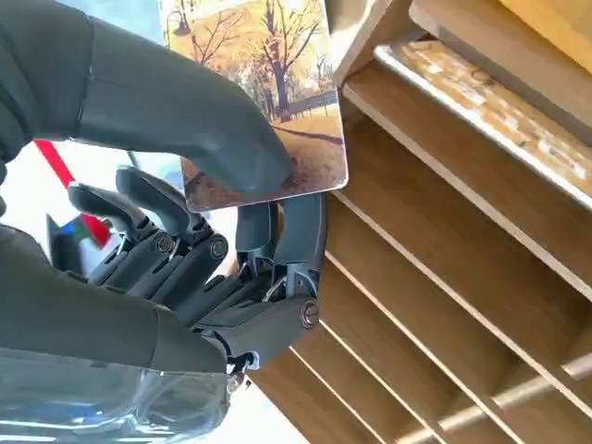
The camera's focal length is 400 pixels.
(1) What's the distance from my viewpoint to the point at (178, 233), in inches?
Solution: ~6.5 inches
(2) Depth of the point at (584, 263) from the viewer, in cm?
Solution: ~9.2 centimeters
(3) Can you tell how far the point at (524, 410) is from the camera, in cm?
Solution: ~11.9 centimeters
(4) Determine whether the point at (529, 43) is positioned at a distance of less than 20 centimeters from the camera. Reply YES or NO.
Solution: YES
